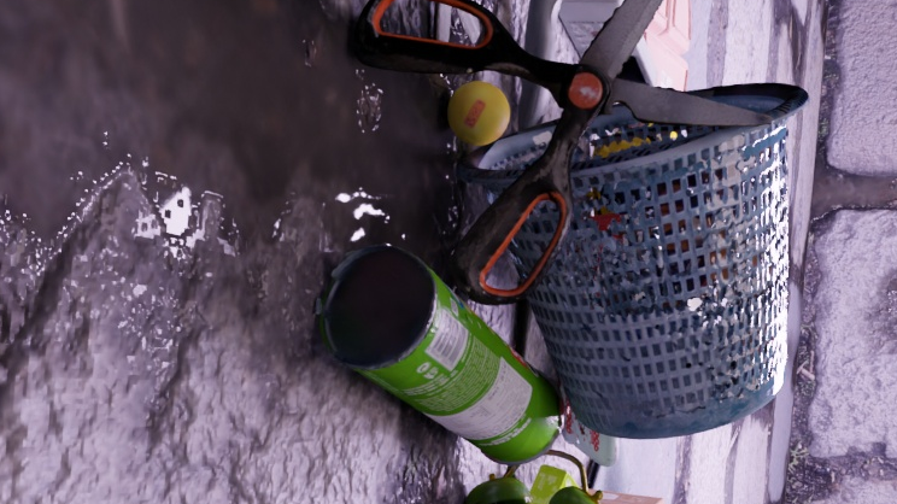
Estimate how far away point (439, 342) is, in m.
0.64
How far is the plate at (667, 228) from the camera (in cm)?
95.6
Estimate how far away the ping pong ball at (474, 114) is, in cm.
70.9
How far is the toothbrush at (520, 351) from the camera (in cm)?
86.7
